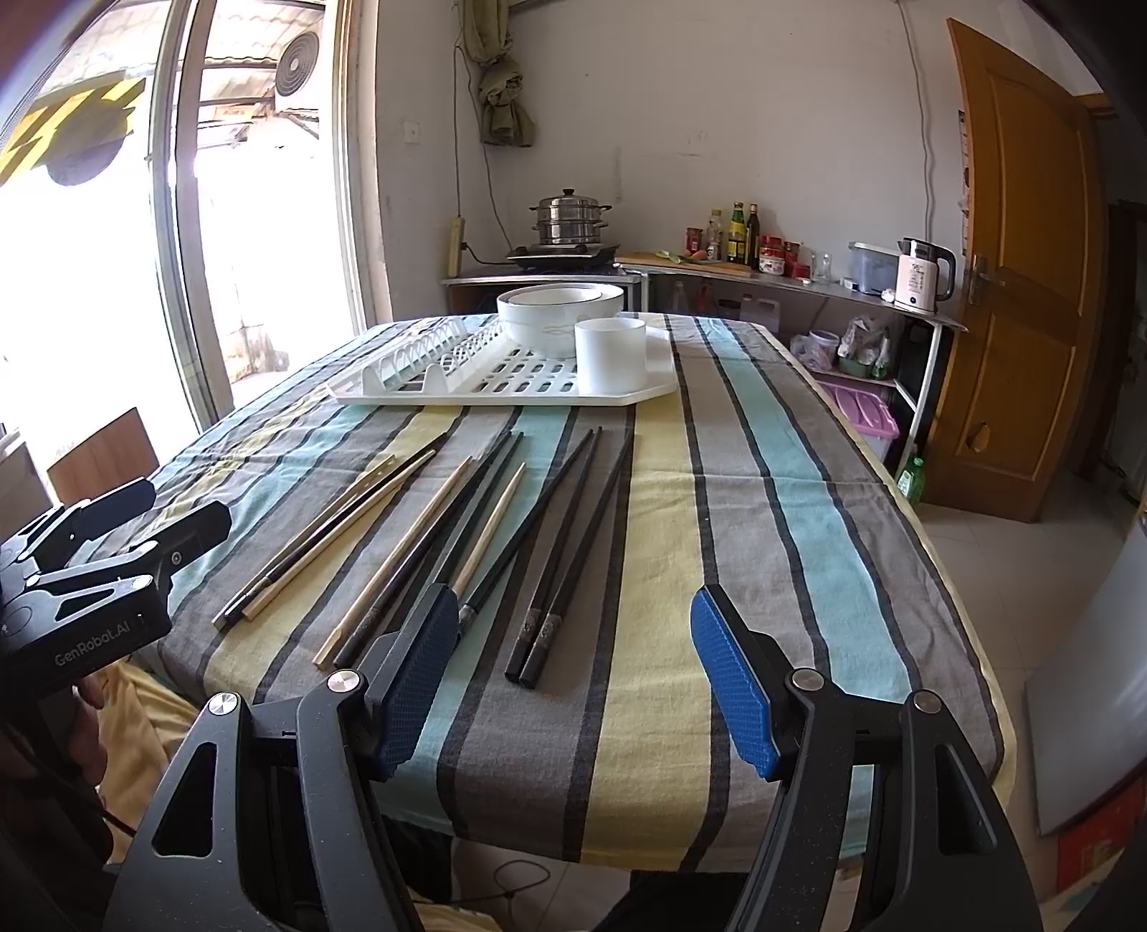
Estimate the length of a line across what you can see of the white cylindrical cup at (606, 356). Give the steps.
Real size ~ 6.3 cm
Edges: (576, 357), (645, 355)
Size in pixels = sqrt((645 - 576)**2 + (357 - 355)**2) = 69 px
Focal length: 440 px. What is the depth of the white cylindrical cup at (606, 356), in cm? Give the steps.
Depth = focal length * real size / size in pixels = 440 * 6.3 / 69 = 40.2 cm
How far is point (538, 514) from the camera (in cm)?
27.1
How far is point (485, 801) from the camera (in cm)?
13.2
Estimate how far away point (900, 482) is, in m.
1.251
